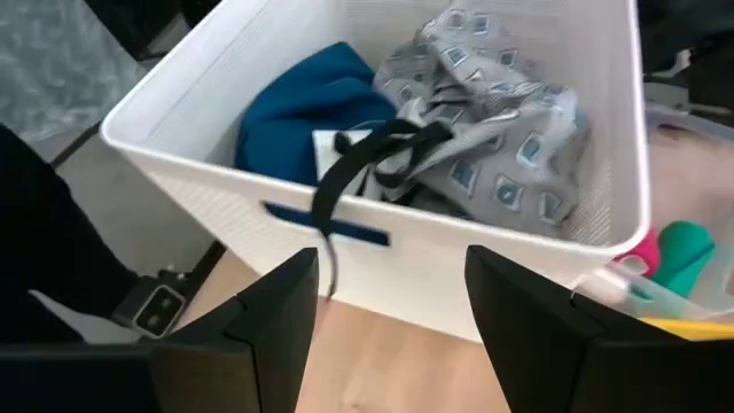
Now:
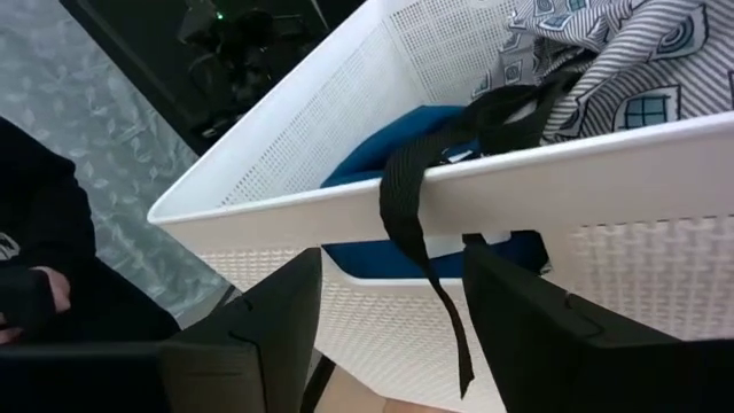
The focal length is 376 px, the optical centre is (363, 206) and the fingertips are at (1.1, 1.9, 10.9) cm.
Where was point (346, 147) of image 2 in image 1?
[271, 71]
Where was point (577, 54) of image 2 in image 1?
[454, 99]
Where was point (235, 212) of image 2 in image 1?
[197, 168]
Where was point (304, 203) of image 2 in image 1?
[260, 184]
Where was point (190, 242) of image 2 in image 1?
[142, 163]
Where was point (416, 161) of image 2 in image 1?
[336, 189]
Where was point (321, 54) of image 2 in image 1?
out of view
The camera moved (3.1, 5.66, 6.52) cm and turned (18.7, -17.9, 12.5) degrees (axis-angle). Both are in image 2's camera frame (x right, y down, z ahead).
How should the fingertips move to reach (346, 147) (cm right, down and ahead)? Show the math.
In image 1: (271, 71)
Lens distortion: small
Corrected for the turn = (271, 71) rotated by (-18.7, 17.9, -12.5) degrees = (380, 210)
Disparity in y = 210 - 147 = 63 px
Pixels from centre = 210 - 206 = 4 px
Depth = (focal length * move down - pixels from centre * move ahead) / disparity = (376 * 5.66 - 4 * 6.52) / 63 = (2128.16 - 26.08) / 63 = 2102.08 / 63 = 33.4 cm
Right of the camera = (x - centre x) * depth / focal length = (346 - 363) * 33.4 / 376 = -1.5 cm
Down from the camera = (y - centre y) * depth / focal length = (147 - 206) * 33.4 / 376 = -5.2 cm
Offset = (right, down, depth) - fingertips = (-1.5, -5.2, 33.4) - (1.1, 1.9, 10.9) = (-2.6, -7.1, 22.5) cm
Is that point where the fingertips would close? no
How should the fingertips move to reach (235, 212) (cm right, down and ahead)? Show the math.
In image 1: (197, 168)
Lens distortion: small
Corrected for the turn = (197, 168) rotated by (-18.7, 17.9, -12.5) degrees = (330, 313)
Disparity in y = 313 - 212 = 101 px
Pixels from centre = 313 - 206 = 107 px
Depth = (focal length * move down - pixels from centre * move ahead) / disparity = (376 * 5.66 - 107 * 6.52) / 101 = (2128.16 - 697.64) / 101 = 1430.52 / 101 = 14.2 cm
Right of the camera = (x - centre x) * depth / focal length = (235 - 363) * 14.2 / 376 = -4.8 cm
Down from the camera = (y - centre y) * depth / focal length = (212 - 206) * 14.2 / 376 = 0.2 cm
Offset = (right, down, depth) - fingertips = (-4.8, 0.2, 14.2) - (1.1, 1.9, 10.9) = (-5.9, -1.7, 3.3) cm
Is that point where the fingertips would close? no
